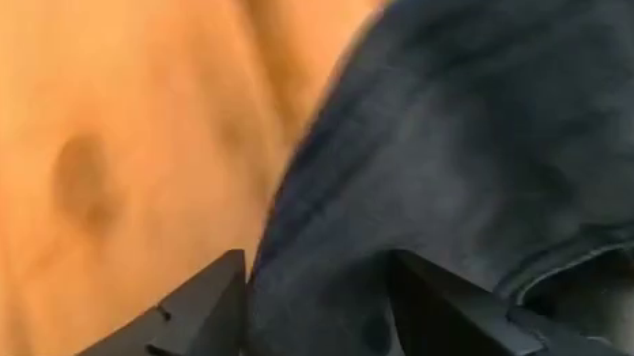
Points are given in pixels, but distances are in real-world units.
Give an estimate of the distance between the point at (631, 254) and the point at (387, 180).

Straight line: 7.1 cm.

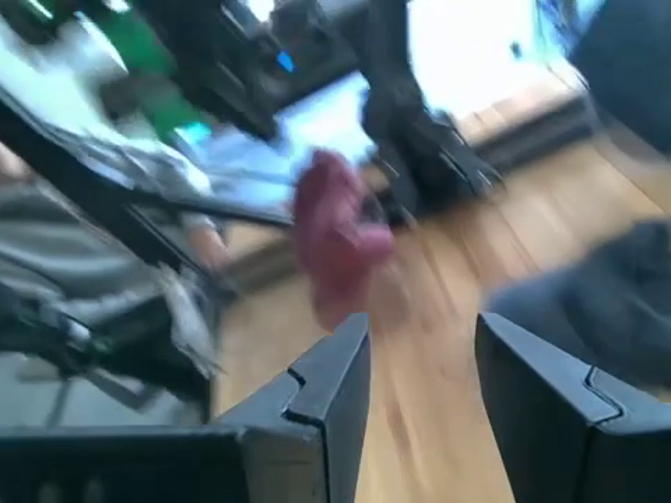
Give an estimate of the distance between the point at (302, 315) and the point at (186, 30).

Straight line: 36.3 cm.

